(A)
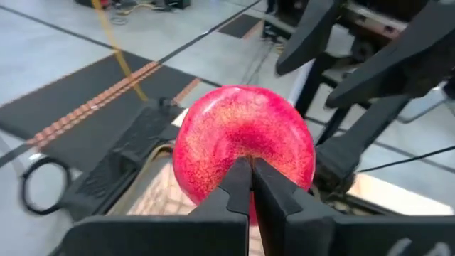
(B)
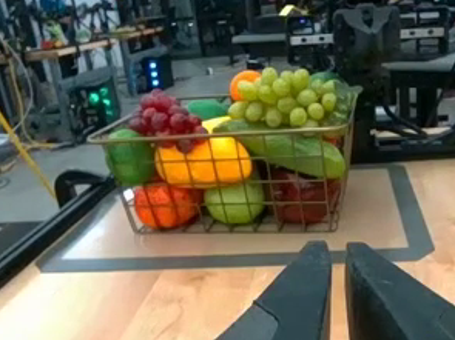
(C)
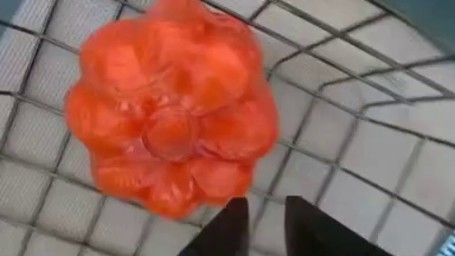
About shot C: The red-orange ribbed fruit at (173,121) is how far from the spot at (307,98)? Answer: About 0.10 m, straight-line.
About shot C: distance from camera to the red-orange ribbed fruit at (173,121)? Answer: Roughly 0.11 m from the viewpoint.
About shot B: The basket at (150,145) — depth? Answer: Looks like 0.55 m.
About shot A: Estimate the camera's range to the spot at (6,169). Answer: It's roughly 1.31 m from the lens.
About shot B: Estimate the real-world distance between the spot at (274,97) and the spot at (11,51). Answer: They're about 4.50 m apart.
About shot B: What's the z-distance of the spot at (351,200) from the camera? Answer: The depth is 0.61 m.
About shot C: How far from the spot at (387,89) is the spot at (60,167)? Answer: Roughly 0.16 m in a straight line.
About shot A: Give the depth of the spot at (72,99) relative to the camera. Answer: About 1.85 m from the camera.
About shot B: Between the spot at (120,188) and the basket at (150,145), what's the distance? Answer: Somewhere around 0.08 m.
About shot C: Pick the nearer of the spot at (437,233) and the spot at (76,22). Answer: That would be the spot at (76,22).
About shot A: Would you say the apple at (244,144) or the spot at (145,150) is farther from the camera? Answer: The spot at (145,150) is more distant.
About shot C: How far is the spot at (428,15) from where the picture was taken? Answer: 0.19 m.
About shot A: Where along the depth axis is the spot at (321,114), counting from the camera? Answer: Estimated at 2.24 m.
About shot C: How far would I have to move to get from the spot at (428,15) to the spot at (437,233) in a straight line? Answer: My estimate is 0.12 m.
